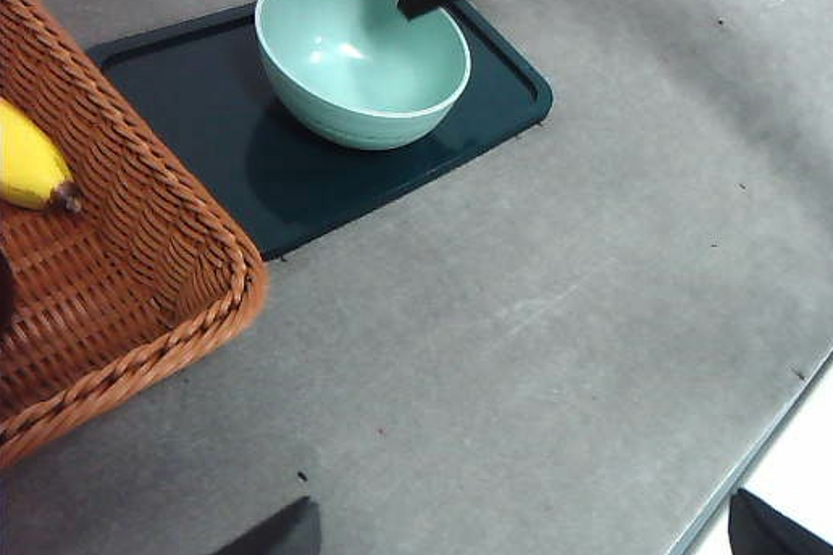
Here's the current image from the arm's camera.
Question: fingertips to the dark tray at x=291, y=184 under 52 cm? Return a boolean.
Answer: true

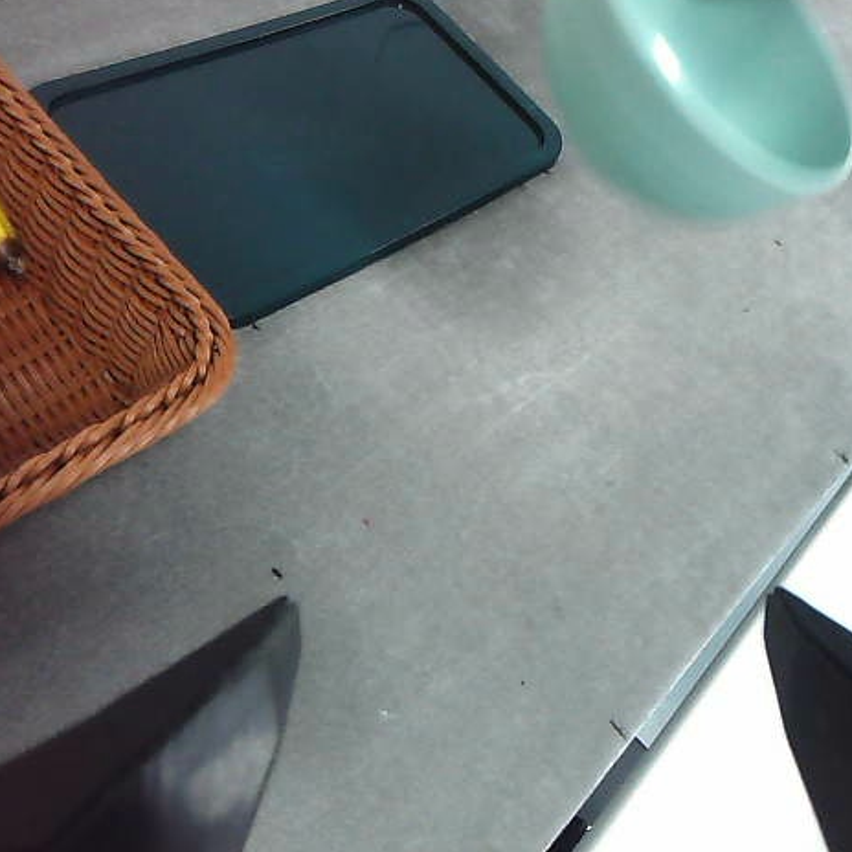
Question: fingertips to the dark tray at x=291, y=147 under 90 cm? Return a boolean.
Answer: true

